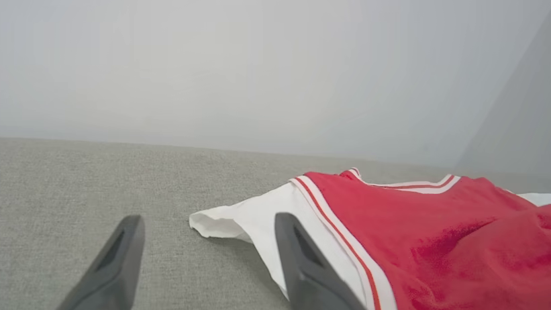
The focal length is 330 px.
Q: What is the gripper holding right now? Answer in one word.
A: Nothing
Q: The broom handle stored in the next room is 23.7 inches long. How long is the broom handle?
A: 23.7 inches
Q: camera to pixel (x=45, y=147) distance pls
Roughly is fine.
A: Around 12 inches.
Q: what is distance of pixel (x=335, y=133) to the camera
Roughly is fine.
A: That's 25 inches.
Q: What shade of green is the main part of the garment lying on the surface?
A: The main part of the garment is red, not green.
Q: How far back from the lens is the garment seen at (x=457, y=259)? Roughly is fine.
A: Maybe 10 inches.
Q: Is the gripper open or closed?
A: It is open.
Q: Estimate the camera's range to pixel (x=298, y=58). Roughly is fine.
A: Its depth is about 21 inches.
